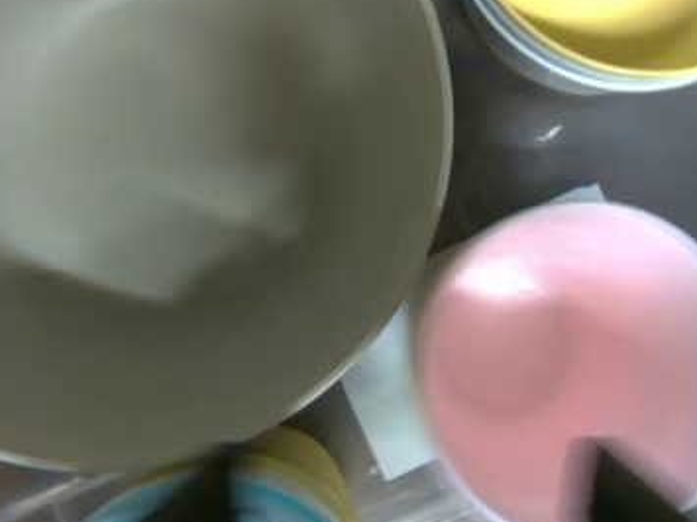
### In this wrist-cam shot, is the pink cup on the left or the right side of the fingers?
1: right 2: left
1

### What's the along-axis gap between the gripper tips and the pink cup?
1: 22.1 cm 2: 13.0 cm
2

